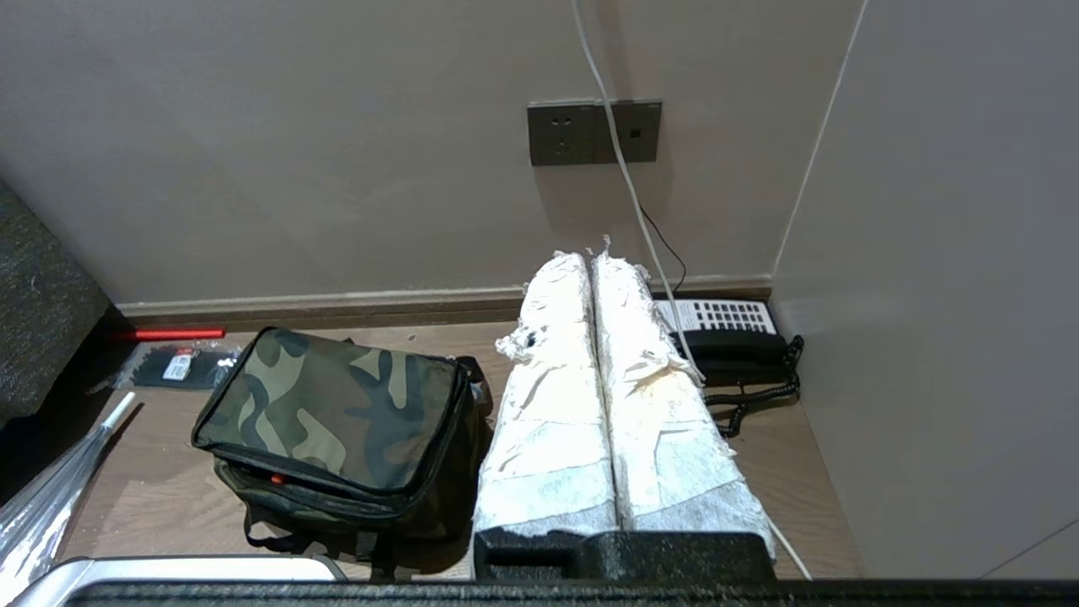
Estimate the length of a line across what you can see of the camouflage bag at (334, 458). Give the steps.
Physical span ≈ 24.0 cm
Edge pixels: (321, 534), (355, 344)
Span in the image = √((355 − 321)² + (534 − 344)²) = 193 px
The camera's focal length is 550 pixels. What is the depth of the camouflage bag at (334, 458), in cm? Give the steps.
Depth = focal length × physical span / span in the image = 550 × 24.0 / 193 = 68.4 cm
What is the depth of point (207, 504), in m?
0.800
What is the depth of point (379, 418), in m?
0.674
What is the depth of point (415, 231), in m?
0.871
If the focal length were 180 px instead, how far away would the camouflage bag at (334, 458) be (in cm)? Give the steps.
Depth = focal length × physical span / span in the image = 180 × 24.0 / 193 = 22.4 cm
